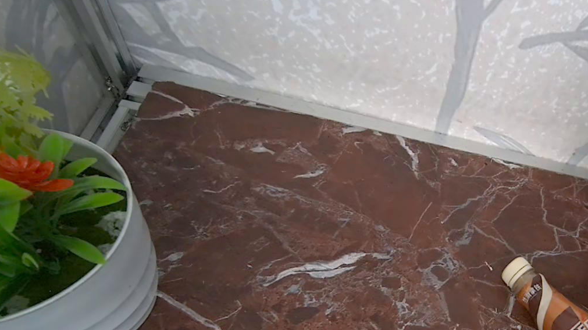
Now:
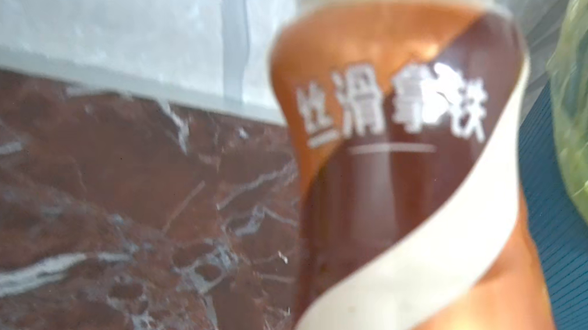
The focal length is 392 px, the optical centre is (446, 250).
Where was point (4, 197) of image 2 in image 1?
[317, 209]
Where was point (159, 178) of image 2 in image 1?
[403, 197]
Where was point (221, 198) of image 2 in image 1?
[443, 215]
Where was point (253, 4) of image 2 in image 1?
[477, 62]
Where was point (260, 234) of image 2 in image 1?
[472, 246]
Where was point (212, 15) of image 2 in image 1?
[444, 71]
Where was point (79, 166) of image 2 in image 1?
[355, 187]
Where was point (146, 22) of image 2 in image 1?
[396, 78]
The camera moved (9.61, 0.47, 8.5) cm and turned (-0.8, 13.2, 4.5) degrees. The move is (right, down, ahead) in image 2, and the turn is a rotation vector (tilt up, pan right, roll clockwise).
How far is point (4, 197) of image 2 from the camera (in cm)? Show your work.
Same point in image 1: (317, 209)
Lens distortion: small
With the camera's turn undone = (317, 209) rotated by (0.8, -13.2, -4.5) degrees = (203, 214)
Disparity in x = 203 - 4 = 199 px
Pixels from centre = 203 - 446 = -243 px
Depth = (focal length · move right - pixels from centre · move ahead) / disparity = (392 · 9.61 - (-243) · 8.5) / 199 = (3767.12 - (-2065.5)) / 199 = 5832.62 / 199 = 29.3 cm
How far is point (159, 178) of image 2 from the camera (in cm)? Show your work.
Same point in image 1: (403, 197)
Lens distortion: small
With the camera's turn undone = (403, 197) rotated by (0.8, -13.2, -4.5) degrees = (303, 196)
Disparity in x = 303 - 159 = 144 px
Pixels from centre = 303 - 446 = -143 px
Depth = (focal length · move right - pixels from centre · move ahead) / disparity = (392 · 9.61 - (-143) · 8.5) / 144 = (3767.12 - (-1215.5)) / 144 = 4982.62 / 144 = 34.6 cm
